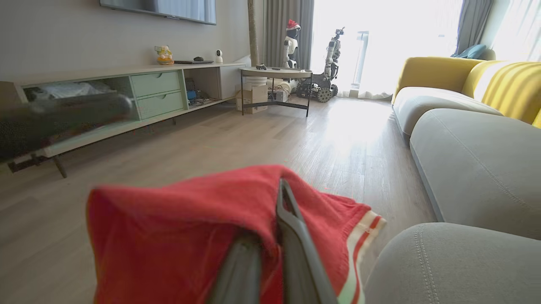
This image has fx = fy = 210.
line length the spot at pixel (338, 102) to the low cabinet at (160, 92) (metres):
2.48
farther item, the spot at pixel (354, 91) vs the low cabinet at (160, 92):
spot at pixel (354, 91)
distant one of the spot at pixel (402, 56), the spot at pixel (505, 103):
spot at pixel (402, 56)
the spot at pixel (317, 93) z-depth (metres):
3.23
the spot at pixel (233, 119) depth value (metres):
2.22
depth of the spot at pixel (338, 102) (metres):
3.21
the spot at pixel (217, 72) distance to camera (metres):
2.15
